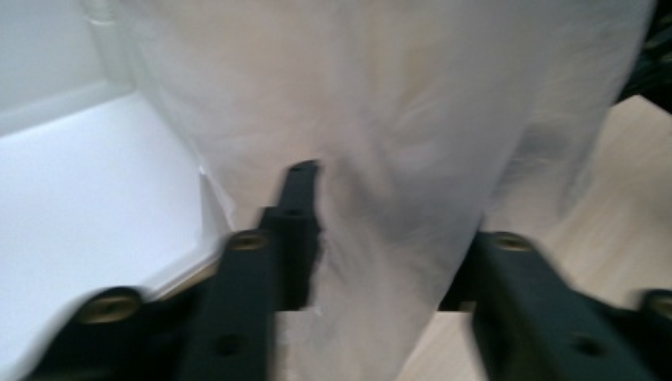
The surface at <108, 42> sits 26.4 centimeters from the camera.
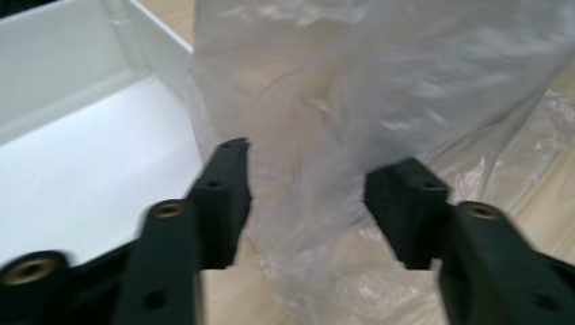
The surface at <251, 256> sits 20.2 centimeters from the camera.
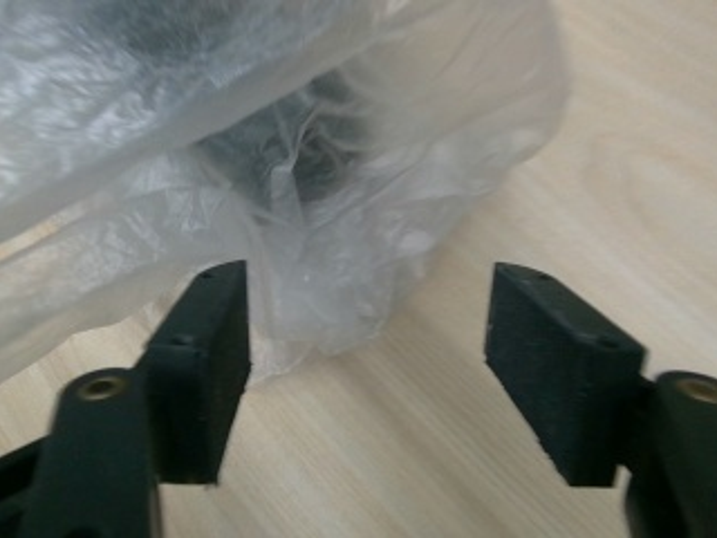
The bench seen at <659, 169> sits 18.0 centimeters from the camera.
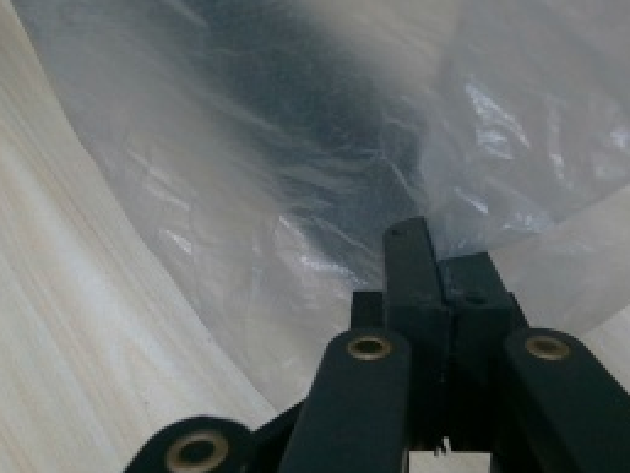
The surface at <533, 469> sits 6.3 centimeters from the camera.
